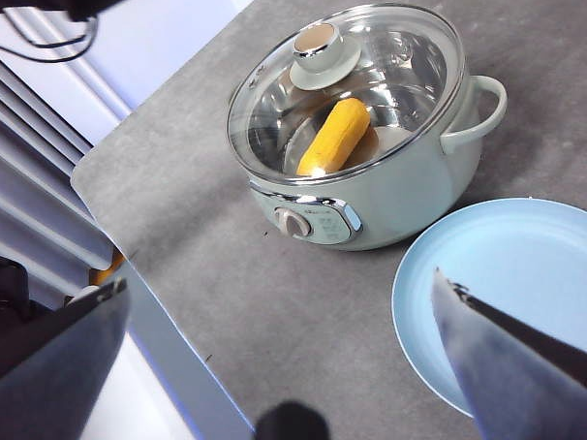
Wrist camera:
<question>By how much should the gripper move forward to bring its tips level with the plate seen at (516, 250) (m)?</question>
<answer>0.236 metres.</answer>
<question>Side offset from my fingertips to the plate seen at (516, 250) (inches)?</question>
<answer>Right by 8.2 inches.</answer>
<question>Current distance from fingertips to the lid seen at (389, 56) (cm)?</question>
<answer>40.1 centimetres.</answer>
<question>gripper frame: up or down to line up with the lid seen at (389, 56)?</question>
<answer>Up.</answer>
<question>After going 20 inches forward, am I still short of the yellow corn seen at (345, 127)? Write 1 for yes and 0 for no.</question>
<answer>0</answer>
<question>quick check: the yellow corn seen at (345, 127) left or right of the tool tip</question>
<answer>Right.</answer>
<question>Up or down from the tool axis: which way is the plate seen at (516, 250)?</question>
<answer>Down.</answer>
